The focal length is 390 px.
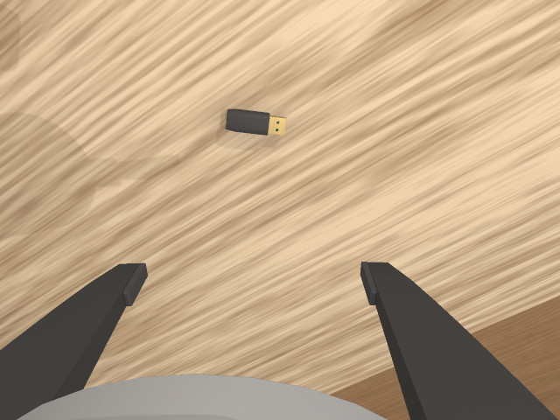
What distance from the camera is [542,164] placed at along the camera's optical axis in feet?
0.981

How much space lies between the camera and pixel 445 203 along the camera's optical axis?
1.027 ft

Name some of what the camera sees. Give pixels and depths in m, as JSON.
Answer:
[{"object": "plug", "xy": [255, 122], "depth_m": 0.268}]

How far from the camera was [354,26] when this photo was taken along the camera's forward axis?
0.251 metres

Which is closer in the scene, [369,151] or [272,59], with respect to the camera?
[272,59]

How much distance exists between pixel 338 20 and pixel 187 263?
22.3 centimetres

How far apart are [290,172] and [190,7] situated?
0.426 ft

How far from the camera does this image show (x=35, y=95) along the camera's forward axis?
0.875ft

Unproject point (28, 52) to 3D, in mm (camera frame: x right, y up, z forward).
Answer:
(-165, 103, 254)

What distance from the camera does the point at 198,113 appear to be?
27.5 cm

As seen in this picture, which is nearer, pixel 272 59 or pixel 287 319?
pixel 272 59

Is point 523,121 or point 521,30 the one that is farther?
point 523,121

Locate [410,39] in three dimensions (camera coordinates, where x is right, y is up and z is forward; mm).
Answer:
(86, 112, 255)

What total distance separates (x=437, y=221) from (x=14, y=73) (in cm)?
33.1

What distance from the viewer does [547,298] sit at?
1.190 feet

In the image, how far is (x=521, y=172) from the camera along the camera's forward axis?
0.302 meters

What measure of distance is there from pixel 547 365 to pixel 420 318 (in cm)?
196.3

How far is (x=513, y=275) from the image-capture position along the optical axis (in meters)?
0.349
